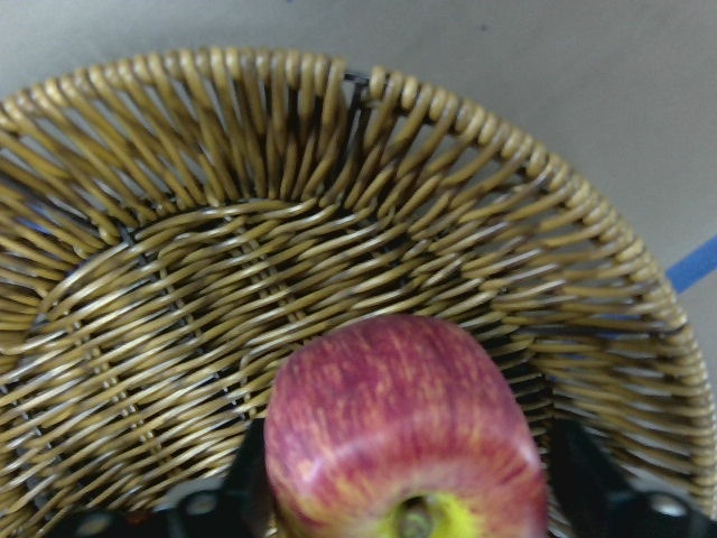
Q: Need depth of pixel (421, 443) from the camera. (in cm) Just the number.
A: 9.8
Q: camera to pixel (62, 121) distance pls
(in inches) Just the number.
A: 4.8
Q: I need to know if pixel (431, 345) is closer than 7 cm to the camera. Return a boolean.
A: False
